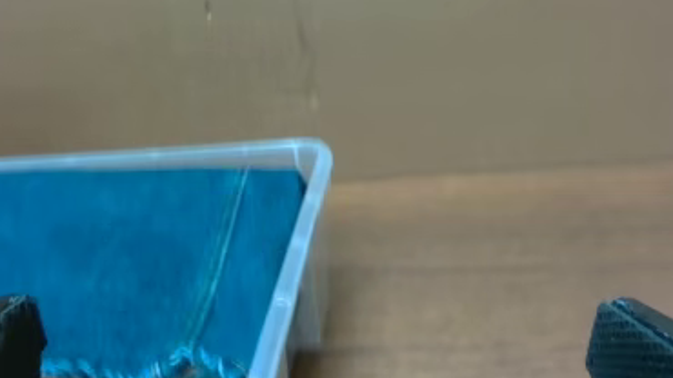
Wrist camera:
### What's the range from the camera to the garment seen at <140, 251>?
Approx. 39.1 cm

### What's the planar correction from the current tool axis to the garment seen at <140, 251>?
11.7 cm left, then 17.6 cm down

